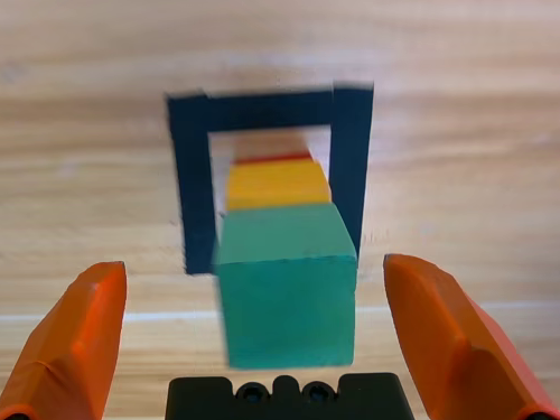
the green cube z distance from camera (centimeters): 12.7
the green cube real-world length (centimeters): 5.6
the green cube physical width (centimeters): 4.0
